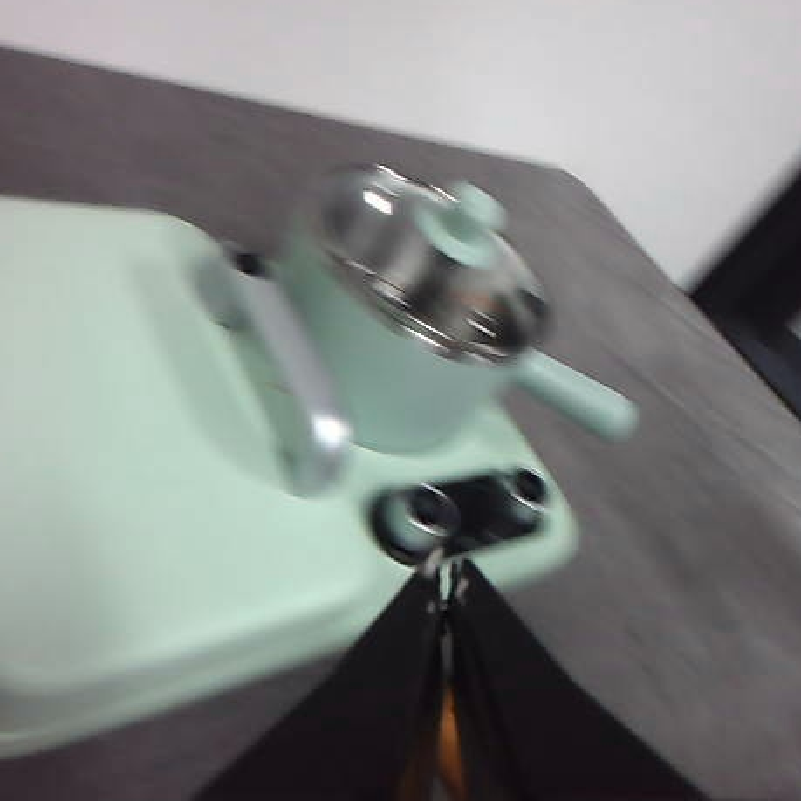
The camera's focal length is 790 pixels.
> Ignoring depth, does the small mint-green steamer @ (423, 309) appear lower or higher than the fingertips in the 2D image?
higher
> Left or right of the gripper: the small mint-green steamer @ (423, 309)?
left
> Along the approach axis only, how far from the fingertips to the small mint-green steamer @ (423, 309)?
about 29.2 cm
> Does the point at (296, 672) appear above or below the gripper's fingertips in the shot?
below
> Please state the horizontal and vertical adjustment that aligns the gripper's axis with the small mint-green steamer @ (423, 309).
1.3 cm left, 2.9 cm down
